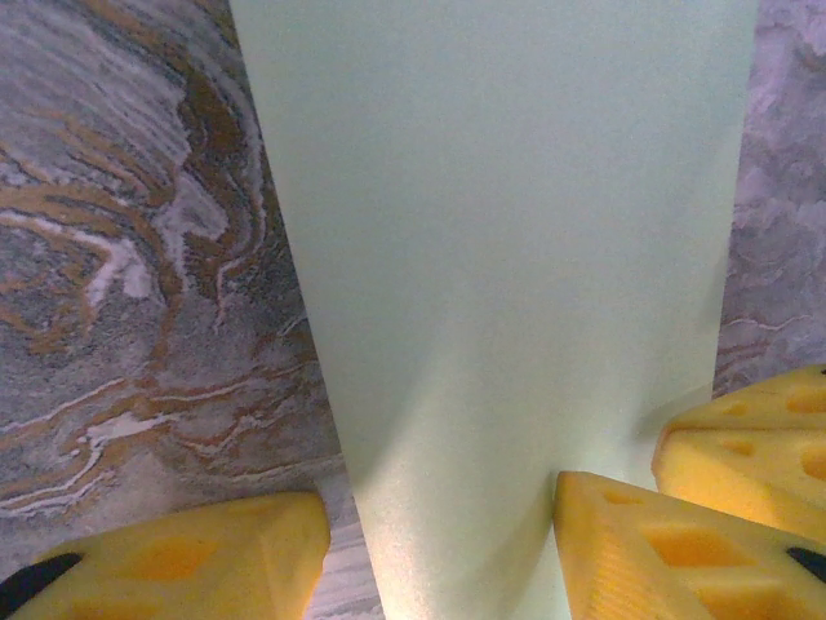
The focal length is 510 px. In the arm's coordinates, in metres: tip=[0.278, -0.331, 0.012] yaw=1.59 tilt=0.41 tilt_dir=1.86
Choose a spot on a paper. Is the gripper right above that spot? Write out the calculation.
Paper: pixel (439, 568)
Going straight down, the gripper lands at: (425, 500)
Error right in the image ~ 0.004 m
Error up in the image ~ -0.018 m
Image right, in the arm's axes = (cos(yaw), sin(yaw)) = (cos(1.59), sin(1.59)) = (-0.019, 1.000)
Image up, in the arm's axes = (-sin(yaw), cos(yaw)) = (-1.000, -0.019)
Move = error right * image right + error up * image up = 0.004 * (-0.019, 1.000) + (-0.018) * (-1.000, -0.019) = (0.018, 0.004) m
New position = tip + move = (0.278, -0.331) + (0.018, 0.004) = (0.296, -0.327) m
Length of the move = sqrt(0.018**2 + 0.004**2) = 0.018 m
Lined up (within 0.02 m)? 0.018 < 0.02, so yes
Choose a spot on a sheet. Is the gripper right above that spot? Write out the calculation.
Sheet: pixel (516, 258)
Going straight down, the gripper lands at: (425, 500)
Error right in the image ~ 0.017 m
Error up in the image ~ 0.044 m
Image right, in the arm's axes = (cos(yaw), sin(yaw)) = (cos(1.59), sin(1.59)) = (-0.019, 1.000)
Image up, in the arm's axes = (-sin(yaw), cos(yaw)) = (-1.000, -0.019)
Move = error right * image right + error up * image up = 0.017 * (-0.019, 1.000) + 0.044 * (-1.000, -0.019) = (-0.044, 0.016) m
New position = tip + move = (0.278, -0.331) + (-0.044, 0.016) = (0.234, -0.315) m
Length of the move = sqrt((-0.044)**2 + 0.016**2) = 0.047 m
Lined up (within 0.02 m)? 0.047 >= 0.02, so no
